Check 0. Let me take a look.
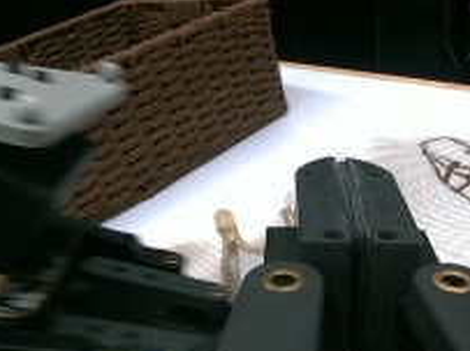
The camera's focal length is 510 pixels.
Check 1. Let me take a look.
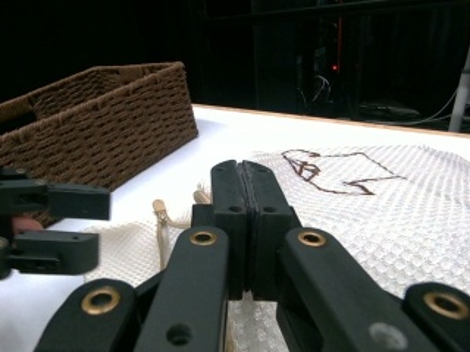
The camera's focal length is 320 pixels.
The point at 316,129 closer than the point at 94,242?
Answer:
No
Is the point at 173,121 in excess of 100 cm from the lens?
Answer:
No
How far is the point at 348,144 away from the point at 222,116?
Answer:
Around 24.6 cm
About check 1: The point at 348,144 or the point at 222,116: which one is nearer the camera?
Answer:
The point at 348,144
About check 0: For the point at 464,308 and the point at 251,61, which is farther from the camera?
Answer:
The point at 251,61
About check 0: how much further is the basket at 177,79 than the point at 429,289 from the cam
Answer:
Around 37.5 cm
